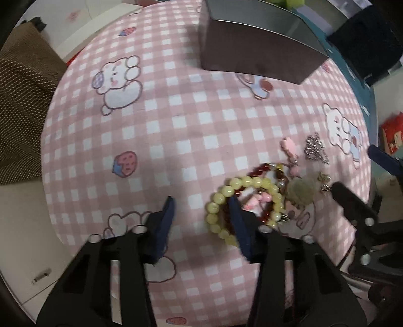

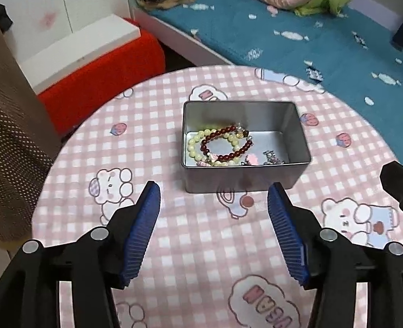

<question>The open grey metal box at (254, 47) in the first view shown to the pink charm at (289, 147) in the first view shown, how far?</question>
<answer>11.0 cm.</answer>
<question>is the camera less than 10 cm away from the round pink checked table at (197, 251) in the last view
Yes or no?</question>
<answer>No.</answer>
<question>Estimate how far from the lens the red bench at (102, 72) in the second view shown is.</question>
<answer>101.7 cm.</answer>
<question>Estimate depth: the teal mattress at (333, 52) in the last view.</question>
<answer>91.6 cm.</answer>
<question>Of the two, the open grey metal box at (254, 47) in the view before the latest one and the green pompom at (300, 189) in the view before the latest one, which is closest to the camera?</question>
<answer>The open grey metal box.</answer>
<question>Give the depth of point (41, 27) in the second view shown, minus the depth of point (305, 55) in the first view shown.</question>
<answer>80.6 cm.</answer>
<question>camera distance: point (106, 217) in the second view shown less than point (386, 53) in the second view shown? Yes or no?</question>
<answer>Yes.</answer>
